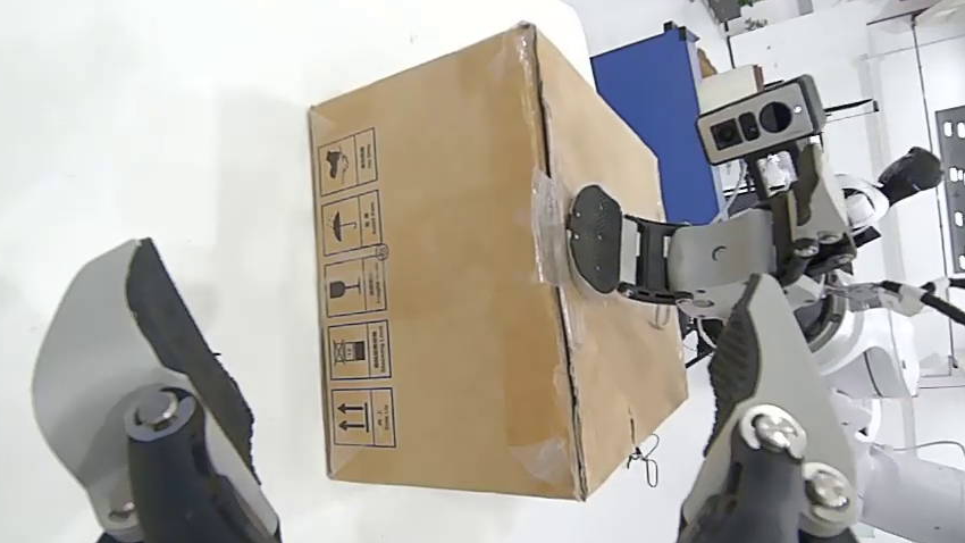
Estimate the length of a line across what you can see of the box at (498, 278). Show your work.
Actual size ~ 24.1 cm
Edge pixels: (486, 37), (509, 494)
Size in pixels = sqrt((509 - 486)**2 + (494 - 37)**2) = 458 px
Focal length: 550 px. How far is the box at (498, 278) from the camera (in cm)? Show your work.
Distance from the camera = focal length * actual size / size in pixels = 550 * 24.1 / 458 = 28.9 cm
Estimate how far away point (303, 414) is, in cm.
31.6
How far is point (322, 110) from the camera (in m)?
0.352
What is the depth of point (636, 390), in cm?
34.7
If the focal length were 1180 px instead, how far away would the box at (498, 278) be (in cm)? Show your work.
Distance from the camera = focal length * actual size / size in pixels = 1180 * 24.1 / 458 = 62.1 cm
